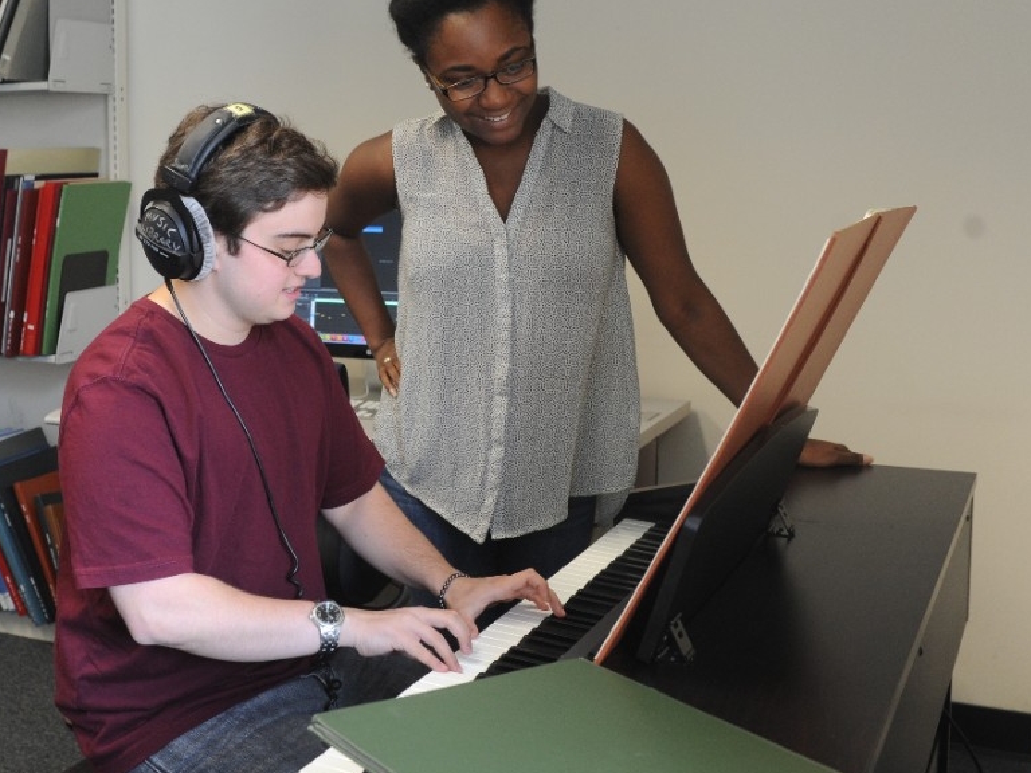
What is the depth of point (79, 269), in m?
3.080
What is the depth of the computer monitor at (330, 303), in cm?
279.5
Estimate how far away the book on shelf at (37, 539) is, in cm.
304.1
